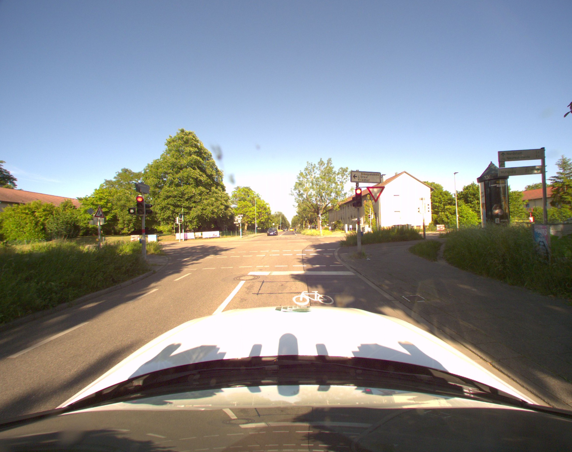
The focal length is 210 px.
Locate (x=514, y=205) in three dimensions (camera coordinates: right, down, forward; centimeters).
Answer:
(3478, -292, 3317)

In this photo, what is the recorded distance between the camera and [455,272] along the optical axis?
6093 mm

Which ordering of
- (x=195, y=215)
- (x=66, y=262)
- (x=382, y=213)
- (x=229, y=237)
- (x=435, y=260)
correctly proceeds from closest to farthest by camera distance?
(x=66, y=262) < (x=435, y=260) < (x=195, y=215) < (x=229, y=237) < (x=382, y=213)

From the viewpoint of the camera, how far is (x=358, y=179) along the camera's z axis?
9758mm

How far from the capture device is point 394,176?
129 ft

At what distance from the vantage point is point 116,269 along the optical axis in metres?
6.33

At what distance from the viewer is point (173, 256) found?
1270cm

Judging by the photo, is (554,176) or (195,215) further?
(554,176)

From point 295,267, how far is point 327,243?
34.9ft

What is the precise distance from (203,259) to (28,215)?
126 feet

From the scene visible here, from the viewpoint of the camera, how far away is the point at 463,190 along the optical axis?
113 feet

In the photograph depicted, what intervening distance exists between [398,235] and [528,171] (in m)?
9.30

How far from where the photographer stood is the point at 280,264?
8449mm

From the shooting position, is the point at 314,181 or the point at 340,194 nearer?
the point at 314,181

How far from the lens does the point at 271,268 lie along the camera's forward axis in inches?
302

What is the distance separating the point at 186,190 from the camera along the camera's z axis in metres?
30.4

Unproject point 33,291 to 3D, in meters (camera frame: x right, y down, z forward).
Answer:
(-4.85, 1.24, 4.04)

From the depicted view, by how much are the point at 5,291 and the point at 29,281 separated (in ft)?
3.90

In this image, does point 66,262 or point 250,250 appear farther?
point 250,250

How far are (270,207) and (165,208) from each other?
30.9m

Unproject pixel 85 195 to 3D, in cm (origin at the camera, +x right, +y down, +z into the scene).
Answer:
(-3028, -420, 3165)

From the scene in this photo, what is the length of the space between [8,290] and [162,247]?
11.3 metres

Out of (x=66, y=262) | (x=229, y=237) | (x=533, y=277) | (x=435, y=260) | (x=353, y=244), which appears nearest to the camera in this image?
(x=533, y=277)
